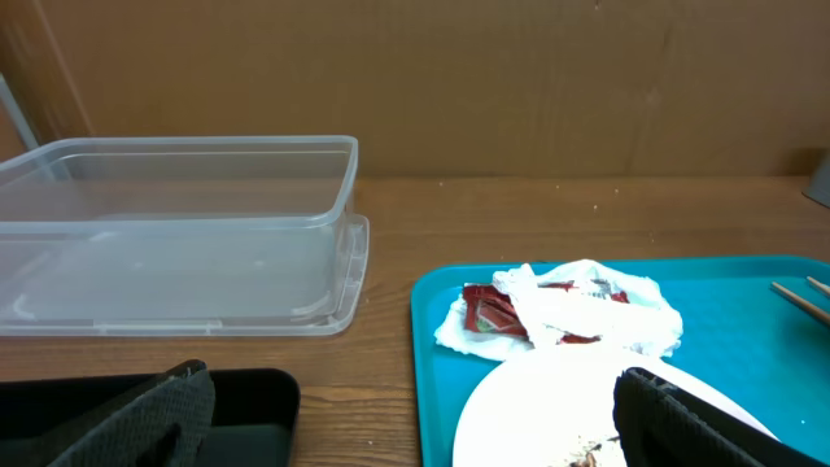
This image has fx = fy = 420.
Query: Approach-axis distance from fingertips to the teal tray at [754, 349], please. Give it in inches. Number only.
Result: 7.1
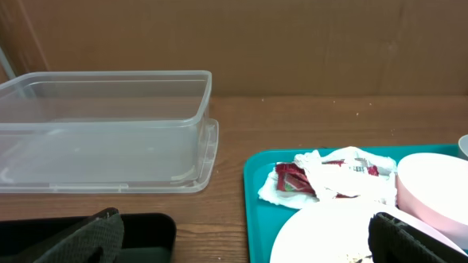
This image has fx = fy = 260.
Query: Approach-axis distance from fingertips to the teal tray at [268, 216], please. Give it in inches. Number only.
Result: 6.1
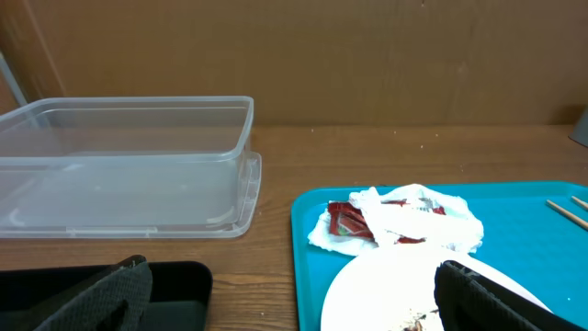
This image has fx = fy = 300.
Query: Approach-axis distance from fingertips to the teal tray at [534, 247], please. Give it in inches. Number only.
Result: 7.1
